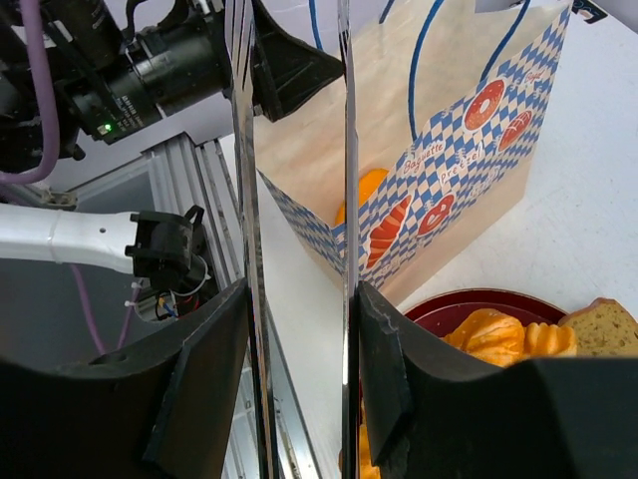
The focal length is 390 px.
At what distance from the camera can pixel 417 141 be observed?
0.977 feet

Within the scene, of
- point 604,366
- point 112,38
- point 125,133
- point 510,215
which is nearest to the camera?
point 604,366

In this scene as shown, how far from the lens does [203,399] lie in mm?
87

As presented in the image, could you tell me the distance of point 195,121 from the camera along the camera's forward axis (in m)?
0.736

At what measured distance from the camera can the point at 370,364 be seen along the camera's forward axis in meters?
0.100

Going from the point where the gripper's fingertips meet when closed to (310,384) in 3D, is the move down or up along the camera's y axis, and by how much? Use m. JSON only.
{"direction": "down", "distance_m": 0.160}

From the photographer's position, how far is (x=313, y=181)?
0.485m

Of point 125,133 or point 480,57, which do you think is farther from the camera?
point 480,57

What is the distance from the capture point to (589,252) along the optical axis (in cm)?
48.7

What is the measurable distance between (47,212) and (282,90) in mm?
325

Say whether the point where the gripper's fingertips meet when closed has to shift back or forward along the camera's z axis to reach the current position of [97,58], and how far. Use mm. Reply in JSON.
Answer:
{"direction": "forward", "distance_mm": 99}

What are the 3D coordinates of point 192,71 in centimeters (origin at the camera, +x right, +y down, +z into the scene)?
(-9.3, -12.7, 28.4)

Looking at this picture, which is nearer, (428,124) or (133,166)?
(428,124)

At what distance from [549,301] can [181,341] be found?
1.635 feet

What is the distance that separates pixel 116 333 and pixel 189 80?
45.7 centimetres

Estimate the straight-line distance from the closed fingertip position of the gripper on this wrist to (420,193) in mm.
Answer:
220

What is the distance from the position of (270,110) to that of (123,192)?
54.2 centimetres

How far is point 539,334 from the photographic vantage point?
403 millimetres

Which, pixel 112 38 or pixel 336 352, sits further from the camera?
pixel 336 352

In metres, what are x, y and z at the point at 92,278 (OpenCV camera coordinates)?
(-0.384, 0.057, 0.654)

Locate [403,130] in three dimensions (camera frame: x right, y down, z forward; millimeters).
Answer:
(105, -144, 490)

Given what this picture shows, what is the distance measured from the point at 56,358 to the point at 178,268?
293 mm

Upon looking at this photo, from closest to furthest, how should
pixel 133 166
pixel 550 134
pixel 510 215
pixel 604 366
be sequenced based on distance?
1. pixel 604 366
2. pixel 510 215
3. pixel 550 134
4. pixel 133 166

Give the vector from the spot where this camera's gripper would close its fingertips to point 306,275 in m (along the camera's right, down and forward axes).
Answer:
(-0.012, 0.028, 0.416)

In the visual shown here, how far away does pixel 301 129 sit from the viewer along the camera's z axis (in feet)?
1.298

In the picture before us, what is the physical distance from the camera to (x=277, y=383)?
519 millimetres

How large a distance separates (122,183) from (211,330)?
2.486 feet
